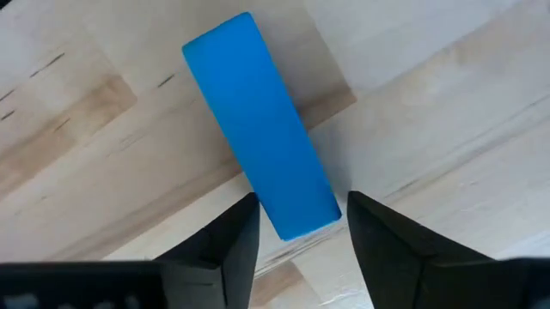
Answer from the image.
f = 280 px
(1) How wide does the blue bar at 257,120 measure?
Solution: 0.023 m or so.
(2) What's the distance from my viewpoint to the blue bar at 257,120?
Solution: Its depth is about 0.087 m.
